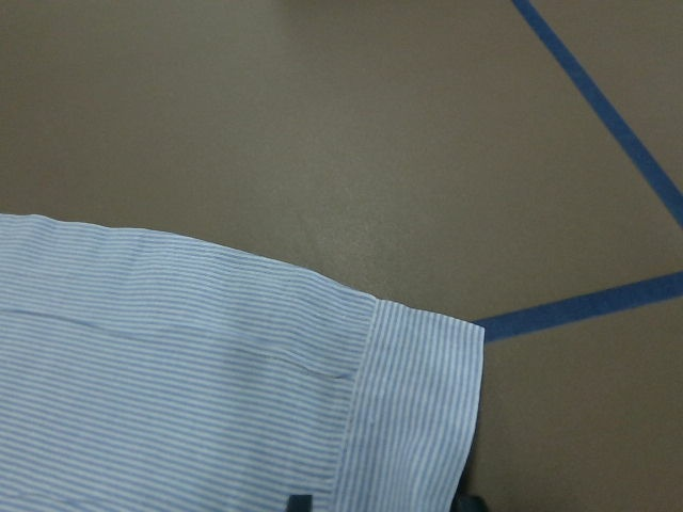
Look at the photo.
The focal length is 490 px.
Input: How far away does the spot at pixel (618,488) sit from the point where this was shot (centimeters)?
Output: 15.8 cm
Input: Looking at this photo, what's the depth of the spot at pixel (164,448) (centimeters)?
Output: 18.2 cm
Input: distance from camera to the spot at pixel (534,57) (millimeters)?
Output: 280 mm
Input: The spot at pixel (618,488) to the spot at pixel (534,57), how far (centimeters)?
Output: 22.5 cm
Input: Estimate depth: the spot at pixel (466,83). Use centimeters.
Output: 27.4 cm
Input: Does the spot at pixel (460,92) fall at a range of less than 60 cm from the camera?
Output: yes
